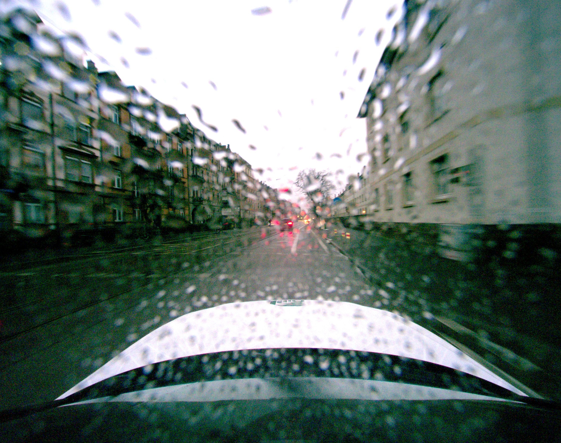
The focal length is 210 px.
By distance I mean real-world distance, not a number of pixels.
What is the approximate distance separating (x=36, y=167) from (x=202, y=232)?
53.8ft

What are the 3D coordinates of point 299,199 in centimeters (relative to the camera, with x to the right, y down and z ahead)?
(240, -337, 3379)

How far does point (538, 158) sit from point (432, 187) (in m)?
3.22

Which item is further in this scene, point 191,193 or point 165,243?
point 191,193

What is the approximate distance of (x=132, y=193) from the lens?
25.0 metres

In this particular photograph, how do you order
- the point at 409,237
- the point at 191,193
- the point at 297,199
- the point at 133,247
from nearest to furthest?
the point at 409,237, the point at 133,247, the point at 297,199, the point at 191,193

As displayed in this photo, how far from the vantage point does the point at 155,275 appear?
6.31m

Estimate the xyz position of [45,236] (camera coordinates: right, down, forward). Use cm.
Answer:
(-1705, 111, 1498)

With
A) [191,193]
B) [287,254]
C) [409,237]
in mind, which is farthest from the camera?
[191,193]

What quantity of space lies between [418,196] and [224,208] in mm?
37056

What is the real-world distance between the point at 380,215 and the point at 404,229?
421cm

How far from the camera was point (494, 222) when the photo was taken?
5.67 meters

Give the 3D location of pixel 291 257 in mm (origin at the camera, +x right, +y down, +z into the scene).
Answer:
(301, 1504, 8570)

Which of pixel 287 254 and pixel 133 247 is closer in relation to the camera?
pixel 287 254

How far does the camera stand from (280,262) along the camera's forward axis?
765 centimetres

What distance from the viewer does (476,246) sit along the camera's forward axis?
19.2 ft

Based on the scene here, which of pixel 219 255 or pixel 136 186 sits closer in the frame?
pixel 219 255

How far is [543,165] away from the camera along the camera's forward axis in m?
5.24

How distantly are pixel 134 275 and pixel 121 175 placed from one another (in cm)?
2322

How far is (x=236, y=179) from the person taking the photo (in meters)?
58.7

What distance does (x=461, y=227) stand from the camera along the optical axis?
6305 millimetres

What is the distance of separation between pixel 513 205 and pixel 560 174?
1078 millimetres

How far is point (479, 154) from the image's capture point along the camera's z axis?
585cm
